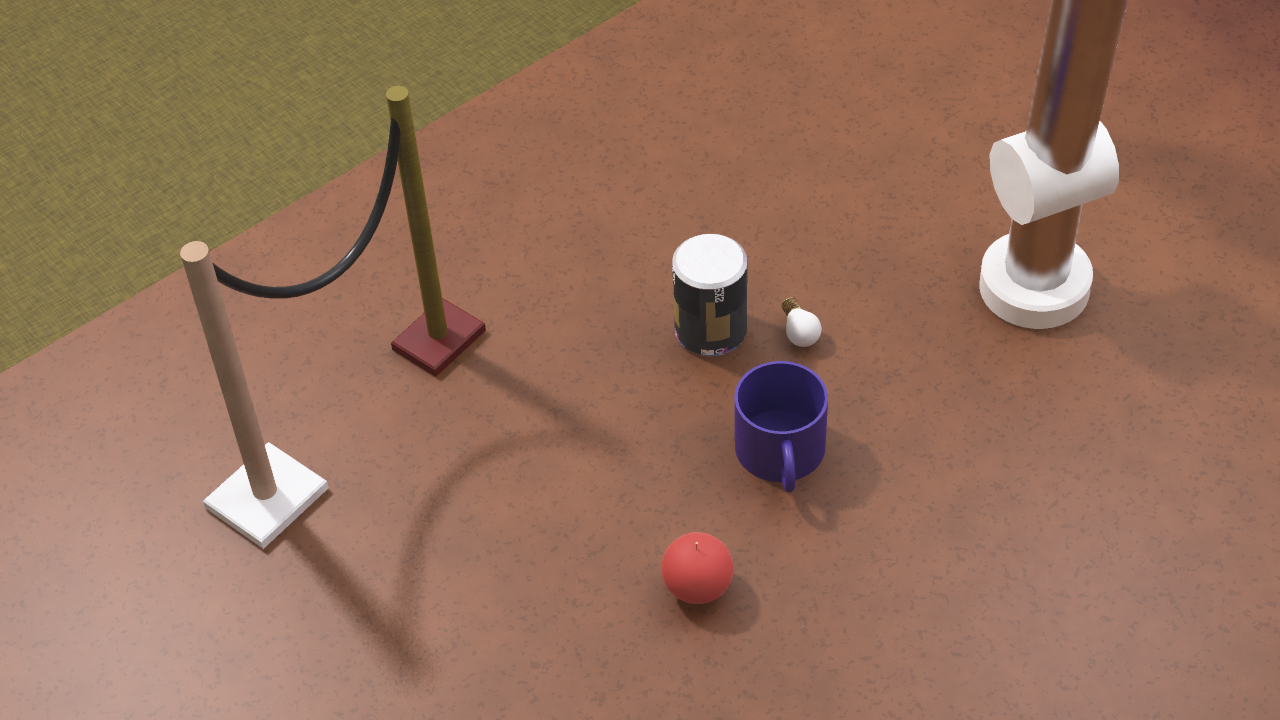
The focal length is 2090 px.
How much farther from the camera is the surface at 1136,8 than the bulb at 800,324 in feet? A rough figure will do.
1 ft
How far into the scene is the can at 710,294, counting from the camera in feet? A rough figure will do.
7 ft
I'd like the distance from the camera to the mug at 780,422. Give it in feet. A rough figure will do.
7 ft
